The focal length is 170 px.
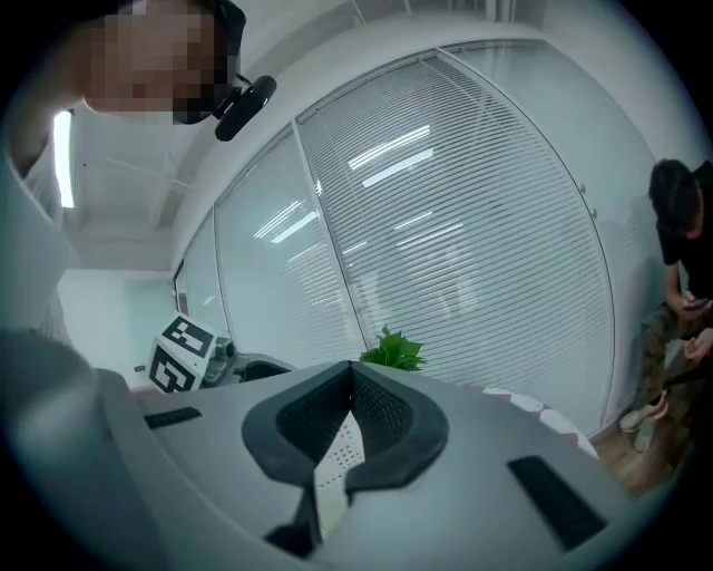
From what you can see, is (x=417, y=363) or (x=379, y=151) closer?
(x=417, y=363)

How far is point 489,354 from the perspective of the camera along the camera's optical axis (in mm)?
499

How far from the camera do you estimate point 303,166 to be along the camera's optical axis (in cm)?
80.0

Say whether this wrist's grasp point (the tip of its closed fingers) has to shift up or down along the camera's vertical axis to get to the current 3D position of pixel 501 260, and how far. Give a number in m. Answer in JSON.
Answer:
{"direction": "up", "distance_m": 0.129}

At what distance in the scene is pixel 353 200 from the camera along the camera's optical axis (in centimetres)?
70.5

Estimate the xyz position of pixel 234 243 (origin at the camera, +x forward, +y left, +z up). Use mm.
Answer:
(1085, 907, 286)

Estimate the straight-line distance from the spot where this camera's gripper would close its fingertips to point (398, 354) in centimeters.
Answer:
39.8

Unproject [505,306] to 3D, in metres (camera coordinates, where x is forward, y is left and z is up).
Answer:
(0.481, -0.531, -0.086)

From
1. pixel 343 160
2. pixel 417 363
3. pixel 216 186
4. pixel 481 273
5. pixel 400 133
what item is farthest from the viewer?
pixel 216 186

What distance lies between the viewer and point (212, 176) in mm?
1361

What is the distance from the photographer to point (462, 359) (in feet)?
1.767

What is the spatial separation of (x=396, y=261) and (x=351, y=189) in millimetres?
391

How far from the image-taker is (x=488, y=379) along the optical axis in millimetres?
493

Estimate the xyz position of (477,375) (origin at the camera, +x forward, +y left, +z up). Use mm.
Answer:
(513, -464, -357)

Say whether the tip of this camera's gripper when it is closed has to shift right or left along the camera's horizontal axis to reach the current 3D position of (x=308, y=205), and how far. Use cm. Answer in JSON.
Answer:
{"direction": "left", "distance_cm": 23.7}

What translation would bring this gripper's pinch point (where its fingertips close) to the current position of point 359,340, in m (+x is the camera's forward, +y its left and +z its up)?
(0.581, -0.021, -0.195)

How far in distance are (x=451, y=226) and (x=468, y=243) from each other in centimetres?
8.6

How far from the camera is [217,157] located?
1.358 meters

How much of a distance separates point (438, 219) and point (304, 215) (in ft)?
2.051

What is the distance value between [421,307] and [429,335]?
11.1 cm

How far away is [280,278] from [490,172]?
1096 millimetres

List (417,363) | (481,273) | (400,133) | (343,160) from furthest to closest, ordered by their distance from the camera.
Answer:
(343,160), (400,133), (481,273), (417,363)

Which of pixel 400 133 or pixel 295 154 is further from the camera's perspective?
pixel 295 154

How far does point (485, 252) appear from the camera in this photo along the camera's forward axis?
1.666ft

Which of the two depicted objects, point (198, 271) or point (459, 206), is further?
point (198, 271)

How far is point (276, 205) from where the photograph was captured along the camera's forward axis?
897mm

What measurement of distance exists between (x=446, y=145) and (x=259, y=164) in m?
1.235
